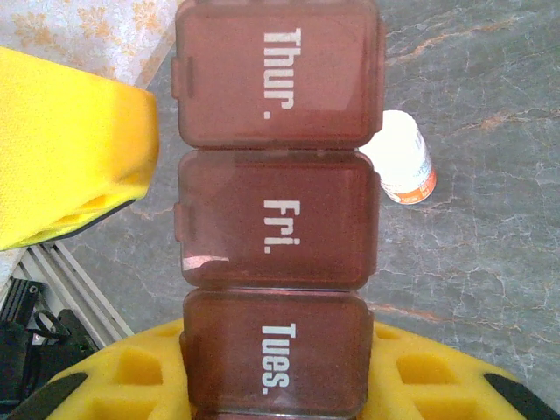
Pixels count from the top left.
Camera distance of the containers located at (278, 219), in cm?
6.8
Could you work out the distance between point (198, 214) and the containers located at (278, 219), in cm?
1.6
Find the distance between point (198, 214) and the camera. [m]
0.069
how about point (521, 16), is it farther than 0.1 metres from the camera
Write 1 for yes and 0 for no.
1
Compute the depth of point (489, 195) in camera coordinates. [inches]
10.4
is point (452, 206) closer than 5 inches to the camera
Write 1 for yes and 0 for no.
0
